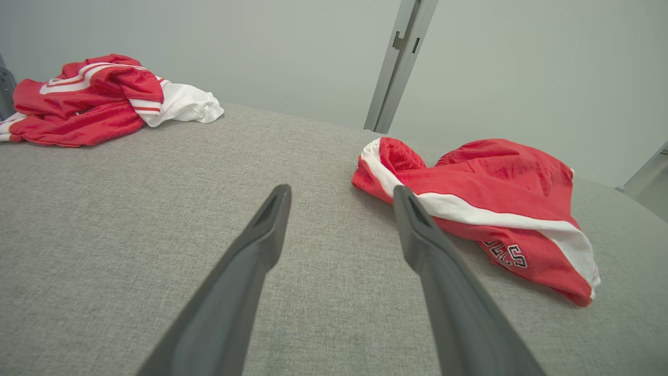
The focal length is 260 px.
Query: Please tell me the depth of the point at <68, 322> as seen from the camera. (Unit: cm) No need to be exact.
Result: Looks like 13 cm.
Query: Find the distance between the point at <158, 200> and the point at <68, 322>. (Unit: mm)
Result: Straight line: 101 mm.
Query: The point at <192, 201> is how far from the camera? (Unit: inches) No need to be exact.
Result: I'd estimate 9 in.
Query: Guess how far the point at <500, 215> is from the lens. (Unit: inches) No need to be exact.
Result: Estimated at 8 in.
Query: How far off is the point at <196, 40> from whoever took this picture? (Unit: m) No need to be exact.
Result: The depth is 0.59 m.
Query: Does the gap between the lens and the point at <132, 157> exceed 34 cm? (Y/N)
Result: N
